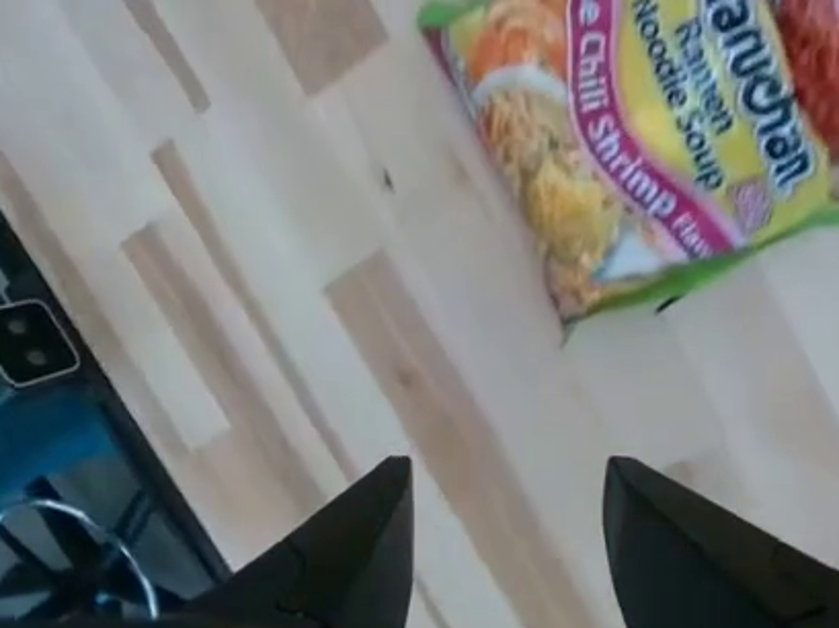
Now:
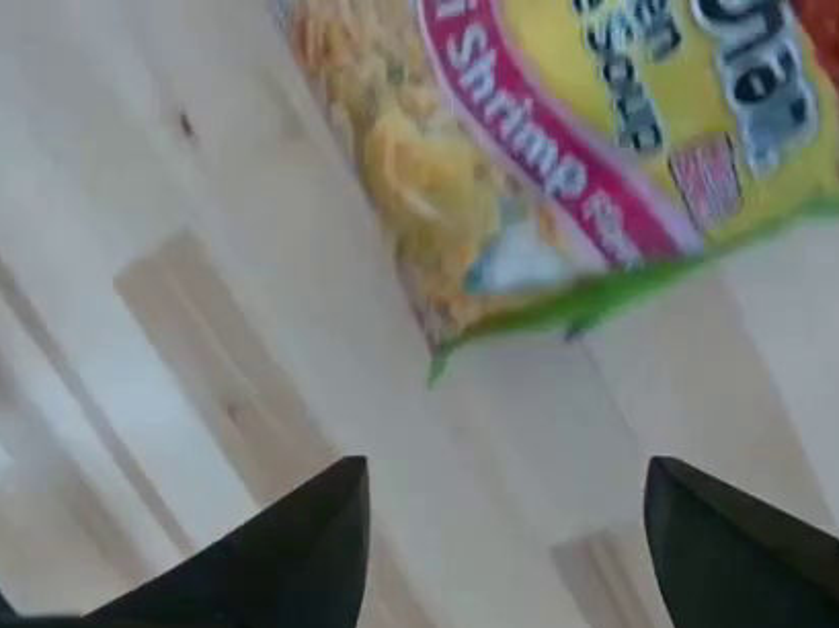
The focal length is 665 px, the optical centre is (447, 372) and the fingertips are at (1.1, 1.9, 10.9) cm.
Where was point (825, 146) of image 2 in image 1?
[821, 183]
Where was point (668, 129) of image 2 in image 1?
[726, 174]
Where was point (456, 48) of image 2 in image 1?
[594, 129]
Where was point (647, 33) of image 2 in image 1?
[712, 119]
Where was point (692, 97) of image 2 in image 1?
[740, 155]
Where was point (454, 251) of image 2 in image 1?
[587, 254]
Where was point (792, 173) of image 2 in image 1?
[801, 199]
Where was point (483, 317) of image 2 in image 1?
[601, 297]
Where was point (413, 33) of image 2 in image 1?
[566, 121]
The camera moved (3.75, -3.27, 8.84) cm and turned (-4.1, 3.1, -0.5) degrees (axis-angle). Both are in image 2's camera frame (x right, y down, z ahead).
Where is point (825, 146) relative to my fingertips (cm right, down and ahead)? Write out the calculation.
In image 1: (821, 183)
Lens distortion: small
Without the rotation = (821, 183) rotated by (4.1, -3.1, 0.5) degrees = (785, 140)
Disparity in x = 785 − 825 = -40 px
Pixels from centre = 785 − 447 = 338 px
Depth = (focal length × move right − pixels from centre × move ahead) ÷ disparity = (665 × 3.75 − 338 × 8.84) ÷ (-40) = (2493.75 − 2987.92) ÷ (-40) = -494.17 ÷ (-40) = 12.4 cm
Right of the camera = (x − centre x) × depth ÷ focal length = (825 − 447) × 12.4 ÷ 665 = 7.0 cm
Down from the camera = (y − centre y) × depth ÷ focal length = (146 − 372) × 12.4 ÷ 665 = -4.2 cm
Offset = (right, down, depth) − fingertips = (7.0, -4.2, 12.4) − (1.1, 1.9, 10.9) = (5.9, -6.1, 1.5) cm
Between the fingers? no
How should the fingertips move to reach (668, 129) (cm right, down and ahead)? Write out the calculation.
In image 1: (726, 174)
Lens distortion: small
Without the rotation = (726, 174) rotated by (4.1, -3.1, 0.5) degrees = (693, 128)
Disparity in x = 693 − 668 = 25 px
Pixels from centre = 693 − 447 = 246 px
Depth = (focal length × move right − pixels from centre × move ahead) ÷ disparity = (665 × 3.75 − 246 × 8.84) ÷ 25 = (2493.75 − 2174.64) ÷ 25 = 319.11 ÷ 25 = 12.8 cm
Right of the camera = (x − centre x) × depth ÷ focal length = (668 − 447) × 12.8 ÷ 665 = 4.3 cm
Down from the camera = (y − centre y) × depth ÷ focal length = (129 − 372) × 12.8 ÷ 665 = -4.7 cm
Offset = (right, down, depth) − fingertips = (4.3, -4.7, 12.8) − (1.1, 1.9, 10.9) = (3.2, -6.6, 1.9) cm
Between the fingers? no
